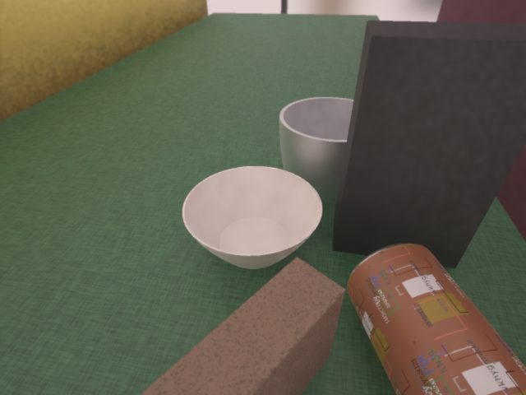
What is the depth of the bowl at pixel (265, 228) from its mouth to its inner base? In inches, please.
2

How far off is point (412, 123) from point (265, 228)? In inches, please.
7

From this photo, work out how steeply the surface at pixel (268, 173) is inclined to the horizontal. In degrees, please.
68

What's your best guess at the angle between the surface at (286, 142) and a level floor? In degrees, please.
86

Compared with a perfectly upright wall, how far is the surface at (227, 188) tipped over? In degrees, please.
28

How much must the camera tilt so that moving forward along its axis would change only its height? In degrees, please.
52

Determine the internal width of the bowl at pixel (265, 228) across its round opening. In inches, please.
5

